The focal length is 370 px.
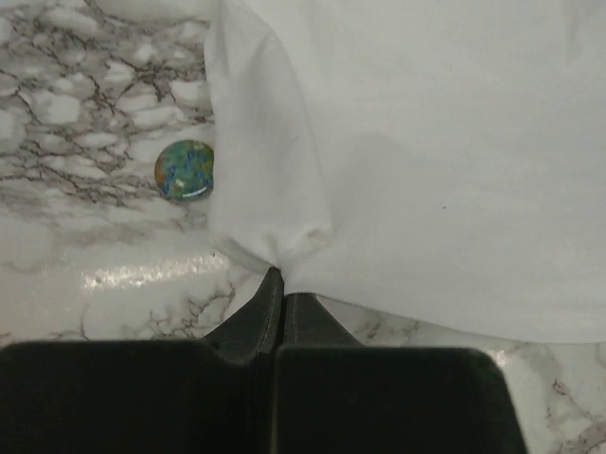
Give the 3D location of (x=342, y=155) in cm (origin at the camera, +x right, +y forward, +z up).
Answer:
(2.5, 25.2, 5.2)

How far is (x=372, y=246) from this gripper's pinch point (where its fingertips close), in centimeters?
10.0

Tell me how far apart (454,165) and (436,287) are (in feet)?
0.304

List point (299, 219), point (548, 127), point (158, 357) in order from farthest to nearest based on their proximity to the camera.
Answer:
point (548, 127)
point (299, 219)
point (158, 357)

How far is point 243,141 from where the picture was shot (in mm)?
209

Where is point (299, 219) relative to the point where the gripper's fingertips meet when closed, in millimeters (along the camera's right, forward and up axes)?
(3, 40, 25)

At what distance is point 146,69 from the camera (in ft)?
0.855

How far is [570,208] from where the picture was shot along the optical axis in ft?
0.921

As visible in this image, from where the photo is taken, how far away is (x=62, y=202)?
0.238 meters

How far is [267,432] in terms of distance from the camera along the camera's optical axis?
0.215ft

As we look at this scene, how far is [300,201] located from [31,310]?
0.591ft

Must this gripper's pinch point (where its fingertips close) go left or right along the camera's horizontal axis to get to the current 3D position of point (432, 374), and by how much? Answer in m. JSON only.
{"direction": "right", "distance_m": 0.017}

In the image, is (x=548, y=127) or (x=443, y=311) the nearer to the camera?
(x=443, y=311)

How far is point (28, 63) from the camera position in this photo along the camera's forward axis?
0.248 meters

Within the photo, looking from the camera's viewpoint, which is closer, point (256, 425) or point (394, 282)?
point (256, 425)

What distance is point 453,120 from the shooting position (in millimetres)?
282

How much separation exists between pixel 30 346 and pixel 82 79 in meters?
0.278

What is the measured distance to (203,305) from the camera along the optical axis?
24.1 cm

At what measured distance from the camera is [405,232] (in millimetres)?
245

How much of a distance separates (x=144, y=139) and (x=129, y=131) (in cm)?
1.1

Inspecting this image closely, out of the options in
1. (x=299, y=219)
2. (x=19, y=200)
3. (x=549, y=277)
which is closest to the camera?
(x=299, y=219)

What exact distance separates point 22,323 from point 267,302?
203 mm

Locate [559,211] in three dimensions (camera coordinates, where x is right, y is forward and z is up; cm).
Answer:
(19.2, 27.8, 1.5)

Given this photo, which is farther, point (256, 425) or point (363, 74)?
point (363, 74)

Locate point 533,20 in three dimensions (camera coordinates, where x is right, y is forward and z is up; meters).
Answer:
(0.195, 0.313, 0.181)

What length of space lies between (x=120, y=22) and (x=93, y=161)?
0.106 meters

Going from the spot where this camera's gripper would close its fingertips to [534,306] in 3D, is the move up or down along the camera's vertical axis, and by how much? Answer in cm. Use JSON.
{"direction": "down", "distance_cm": 3.4}
